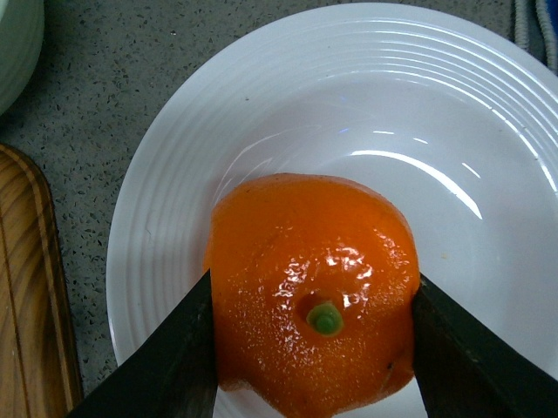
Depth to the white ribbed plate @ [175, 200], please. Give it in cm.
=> Approximately 14 cm.
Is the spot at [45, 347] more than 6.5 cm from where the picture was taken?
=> Yep
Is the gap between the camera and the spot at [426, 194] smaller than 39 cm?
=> Yep
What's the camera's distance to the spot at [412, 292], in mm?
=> Approximately 88 mm.
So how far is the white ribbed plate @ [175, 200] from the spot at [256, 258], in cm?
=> Roughly 7 cm in a straight line.
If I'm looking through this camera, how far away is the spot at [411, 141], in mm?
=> Roughly 166 mm.
